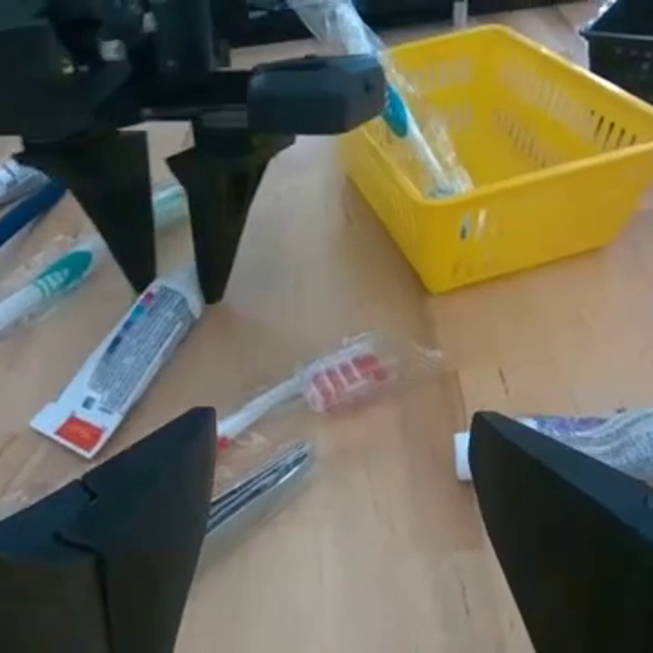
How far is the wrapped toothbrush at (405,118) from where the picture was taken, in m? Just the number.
0.287
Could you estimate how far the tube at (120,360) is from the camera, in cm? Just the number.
24.4
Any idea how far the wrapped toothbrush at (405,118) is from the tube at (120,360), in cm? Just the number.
17.6
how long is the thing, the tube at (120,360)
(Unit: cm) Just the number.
8.5
